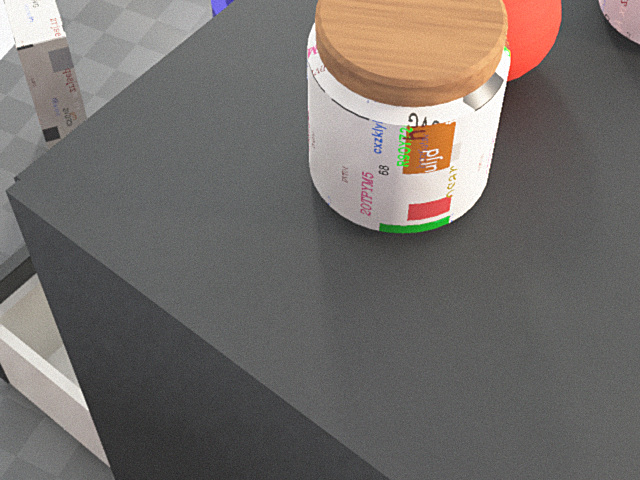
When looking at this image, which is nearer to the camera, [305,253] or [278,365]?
[278,365]

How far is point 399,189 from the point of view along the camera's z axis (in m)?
0.469

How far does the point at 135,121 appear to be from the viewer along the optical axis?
54.1 cm

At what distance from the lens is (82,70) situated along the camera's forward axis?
1090mm

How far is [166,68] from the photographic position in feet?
1.840

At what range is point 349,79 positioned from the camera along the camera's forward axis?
0.433 metres

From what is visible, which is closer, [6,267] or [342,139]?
[342,139]

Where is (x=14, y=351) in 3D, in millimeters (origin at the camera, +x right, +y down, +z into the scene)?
(-218, 79, 797)

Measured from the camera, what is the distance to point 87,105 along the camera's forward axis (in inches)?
41.89

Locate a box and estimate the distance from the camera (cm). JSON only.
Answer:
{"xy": [47, 66], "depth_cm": 86.9}

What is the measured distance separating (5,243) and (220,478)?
0.450 m

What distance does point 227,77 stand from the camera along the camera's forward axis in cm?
55.7

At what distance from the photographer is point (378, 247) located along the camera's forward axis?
0.498 m

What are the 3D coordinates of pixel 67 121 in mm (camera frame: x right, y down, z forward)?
(-208, -98, 923)

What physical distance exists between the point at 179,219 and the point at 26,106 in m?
0.608

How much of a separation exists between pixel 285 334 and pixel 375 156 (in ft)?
0.277

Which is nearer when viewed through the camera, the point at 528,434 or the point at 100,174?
the point at 528,434

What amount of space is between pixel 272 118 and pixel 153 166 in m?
0.063
